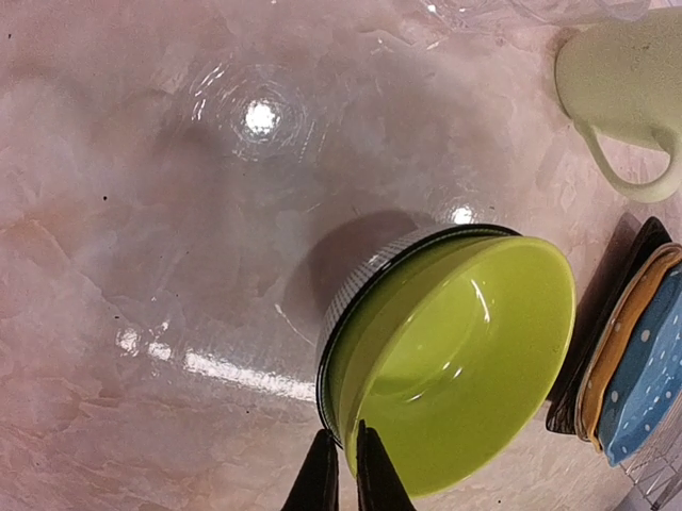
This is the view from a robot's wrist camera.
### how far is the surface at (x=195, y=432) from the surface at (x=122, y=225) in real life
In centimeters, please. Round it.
12

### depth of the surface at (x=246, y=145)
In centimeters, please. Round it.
15

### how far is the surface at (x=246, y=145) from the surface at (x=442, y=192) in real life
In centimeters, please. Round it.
10

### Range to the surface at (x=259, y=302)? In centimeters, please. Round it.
17

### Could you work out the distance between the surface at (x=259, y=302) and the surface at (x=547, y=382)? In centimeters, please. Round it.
14

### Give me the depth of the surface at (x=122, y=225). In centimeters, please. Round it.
14

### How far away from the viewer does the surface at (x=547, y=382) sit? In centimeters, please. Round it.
15

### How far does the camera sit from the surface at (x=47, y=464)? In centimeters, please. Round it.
16

